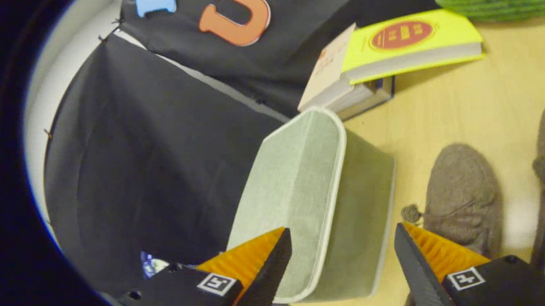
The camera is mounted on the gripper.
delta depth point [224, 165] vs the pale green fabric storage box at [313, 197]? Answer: around 80.6 centimetres
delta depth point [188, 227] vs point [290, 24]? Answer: around 41.4 centimetres
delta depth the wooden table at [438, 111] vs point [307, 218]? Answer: around 4.5 centimetres
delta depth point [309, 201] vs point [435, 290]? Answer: around 16.9 centimetres
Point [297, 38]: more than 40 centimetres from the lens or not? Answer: yes
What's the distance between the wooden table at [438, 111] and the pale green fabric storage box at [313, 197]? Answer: around 25.0 centimetres
